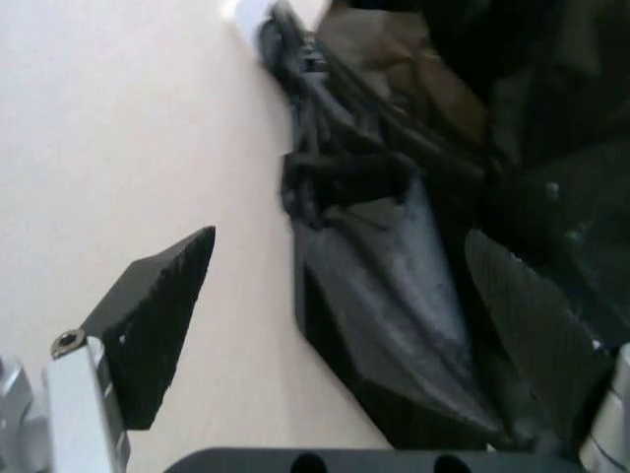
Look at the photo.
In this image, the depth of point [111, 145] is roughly 24.4 cm.
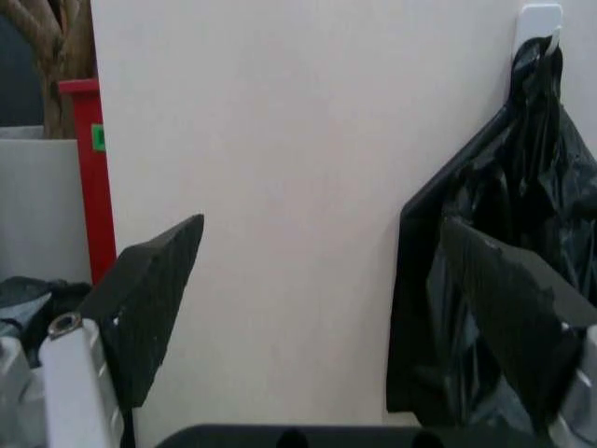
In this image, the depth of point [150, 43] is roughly 43.5 cm.
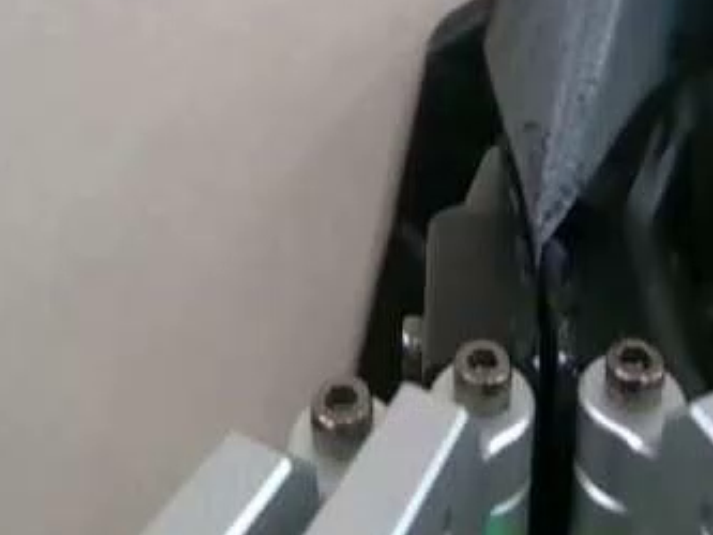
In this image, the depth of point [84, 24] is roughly 29.8 cm.
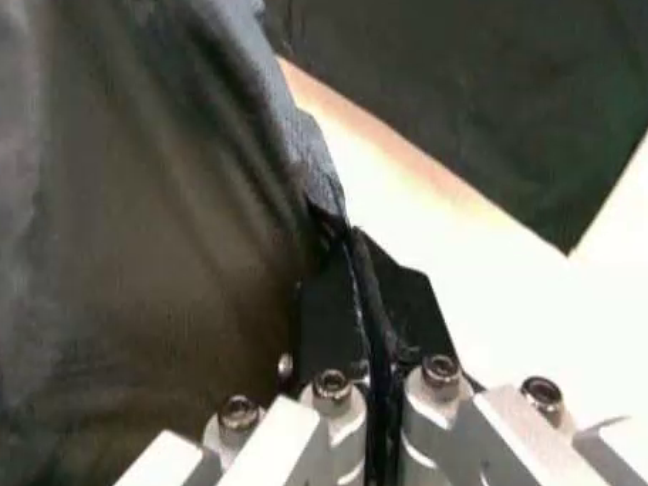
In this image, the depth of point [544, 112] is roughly 25.6 cm.
